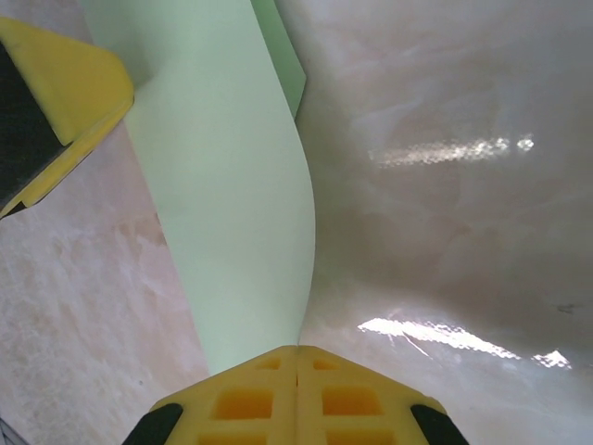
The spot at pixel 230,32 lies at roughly 0.115 m from the camera.
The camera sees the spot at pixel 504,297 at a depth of 0.091 m.
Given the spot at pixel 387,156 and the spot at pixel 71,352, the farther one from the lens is the spot at pixel 71,352.
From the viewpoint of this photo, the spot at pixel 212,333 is 0.164 m away.
